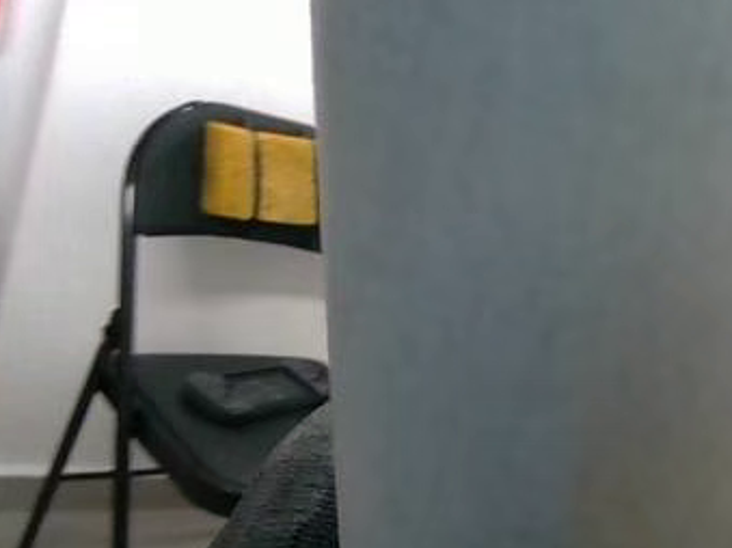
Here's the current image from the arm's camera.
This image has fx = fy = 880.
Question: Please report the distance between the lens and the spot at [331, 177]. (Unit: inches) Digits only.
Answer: 2.5

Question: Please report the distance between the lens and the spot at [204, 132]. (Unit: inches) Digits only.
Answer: 43.0

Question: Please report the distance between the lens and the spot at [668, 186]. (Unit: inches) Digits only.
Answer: 2.1

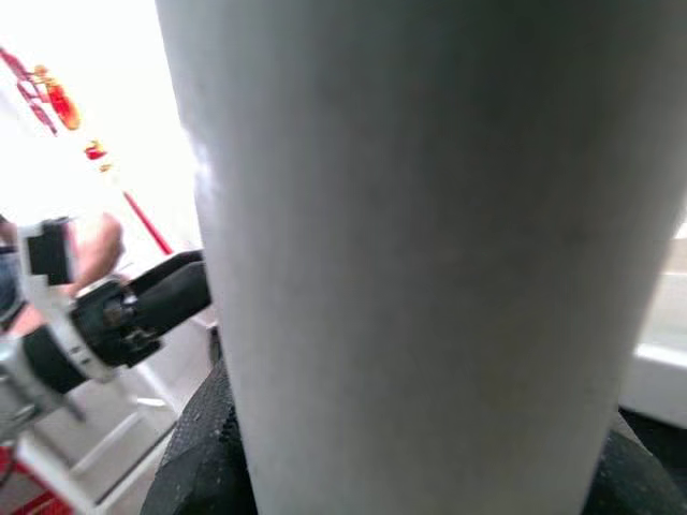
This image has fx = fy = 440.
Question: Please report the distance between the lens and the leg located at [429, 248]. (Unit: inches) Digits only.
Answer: 2.0

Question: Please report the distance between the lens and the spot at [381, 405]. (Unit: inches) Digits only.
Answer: 2.3

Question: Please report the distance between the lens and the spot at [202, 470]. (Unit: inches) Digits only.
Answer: 2.4

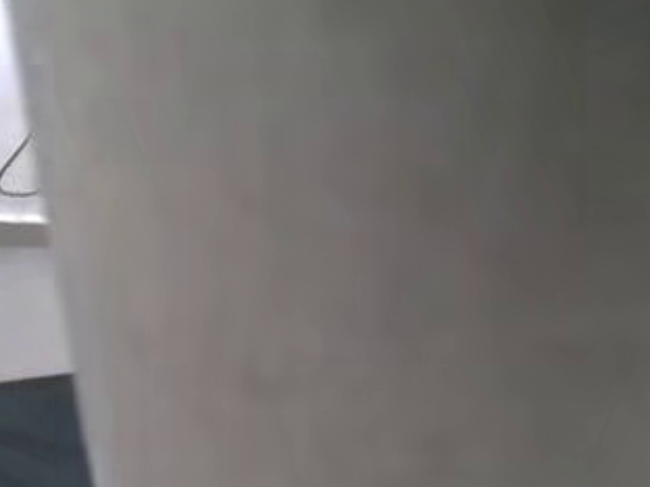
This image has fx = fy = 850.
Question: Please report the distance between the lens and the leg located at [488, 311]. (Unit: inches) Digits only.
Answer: 2.0

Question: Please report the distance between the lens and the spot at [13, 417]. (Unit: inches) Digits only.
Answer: 12.6

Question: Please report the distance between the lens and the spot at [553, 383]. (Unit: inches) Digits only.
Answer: 2.1

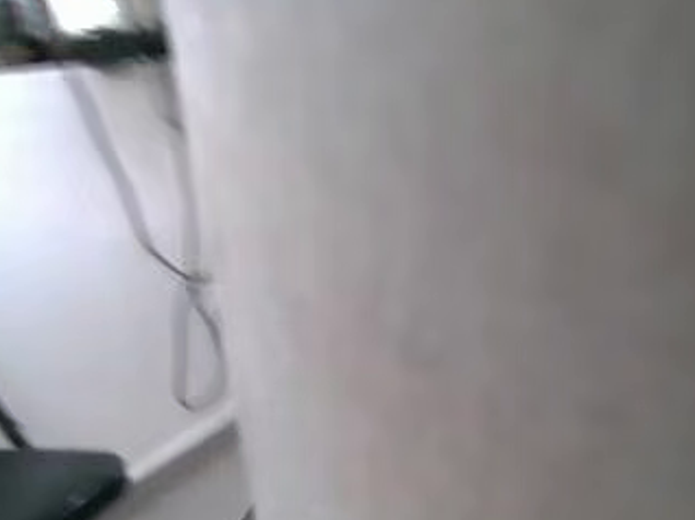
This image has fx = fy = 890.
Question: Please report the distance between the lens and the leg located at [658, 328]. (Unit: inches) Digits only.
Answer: 1.9

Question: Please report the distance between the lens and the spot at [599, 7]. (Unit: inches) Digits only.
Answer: 1.9

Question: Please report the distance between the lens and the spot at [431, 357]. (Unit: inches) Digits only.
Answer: 2.1

